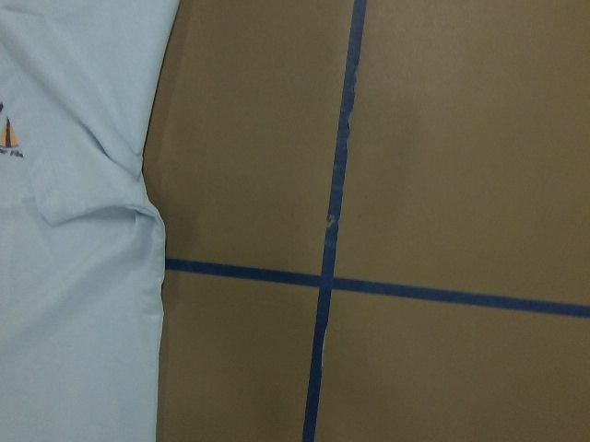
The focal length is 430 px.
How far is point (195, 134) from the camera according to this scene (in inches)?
13.87

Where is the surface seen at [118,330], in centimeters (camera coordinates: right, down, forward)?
(-14.7, 9.1, 35.2)

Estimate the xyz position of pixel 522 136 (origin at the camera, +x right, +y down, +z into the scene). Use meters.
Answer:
(0.179, -0.066, 0.338)

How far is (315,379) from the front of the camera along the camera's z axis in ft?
1.131

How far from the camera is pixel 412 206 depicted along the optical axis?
13.45 inches

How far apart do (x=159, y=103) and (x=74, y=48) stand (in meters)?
0.087

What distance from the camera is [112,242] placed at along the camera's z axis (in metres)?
0.349

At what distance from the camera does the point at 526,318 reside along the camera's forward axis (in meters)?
0.337

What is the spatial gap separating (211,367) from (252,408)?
0.153 ft

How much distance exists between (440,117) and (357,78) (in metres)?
0.073

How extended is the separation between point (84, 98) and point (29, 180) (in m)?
0.083

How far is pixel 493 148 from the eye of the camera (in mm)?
339

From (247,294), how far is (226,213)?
0.069 m

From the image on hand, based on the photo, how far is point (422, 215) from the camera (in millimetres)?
341

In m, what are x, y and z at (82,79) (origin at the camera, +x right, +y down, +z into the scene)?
(-0.179, -0.118, 0.357)

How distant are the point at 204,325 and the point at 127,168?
0.142 m

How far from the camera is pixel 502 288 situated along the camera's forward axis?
1.109ft

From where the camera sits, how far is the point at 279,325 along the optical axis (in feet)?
1.138
